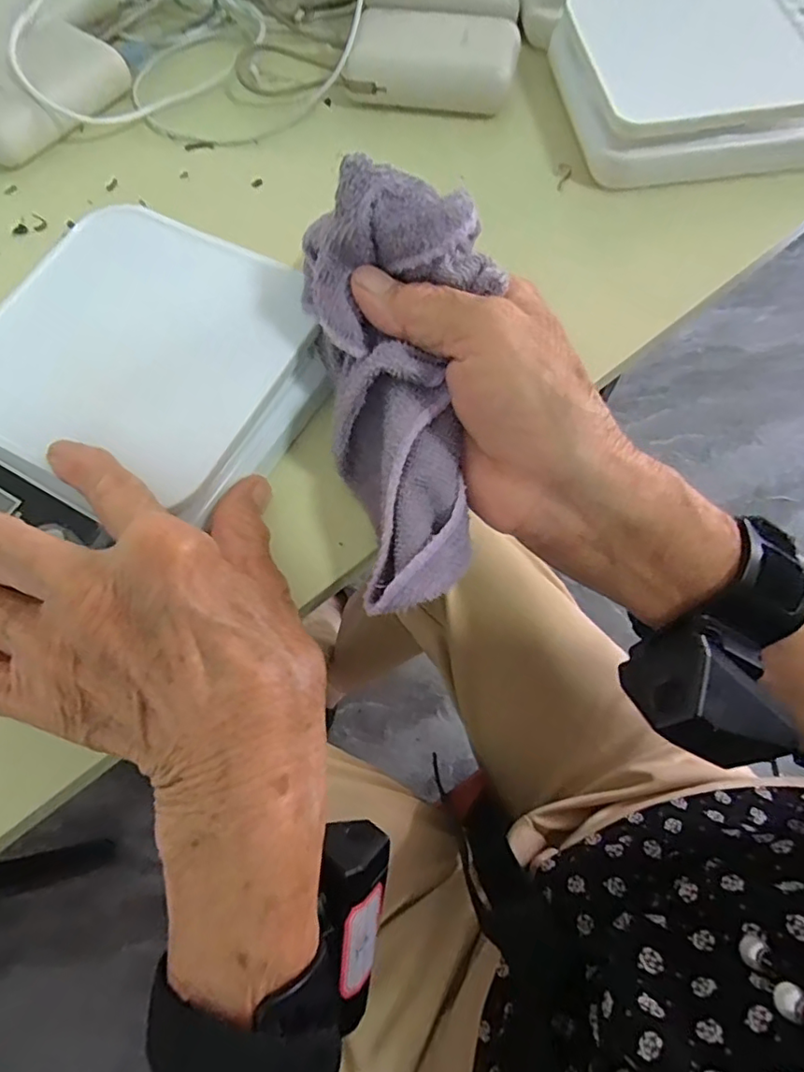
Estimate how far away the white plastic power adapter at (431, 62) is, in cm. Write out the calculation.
Edges: (348, 55), (516, 71)
True size ≈ 10.4 cm
Size in the image = √((516 - 348)² + (71 - 55)²) = 169 px
Focal length ≈ 570 px
Distance = focal length · true size / size in the image = 570 · 10.4 / 169 = 35.1 cm
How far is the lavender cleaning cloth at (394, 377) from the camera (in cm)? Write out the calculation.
Edges: (391, 166), (391, 614)
True size ≈ 17.6 cm
Size in the image = 614 - 166 = 448 px
Distance = focal length · true size / size in the image = 570 · 17.6 / 448 = 22.4 cm
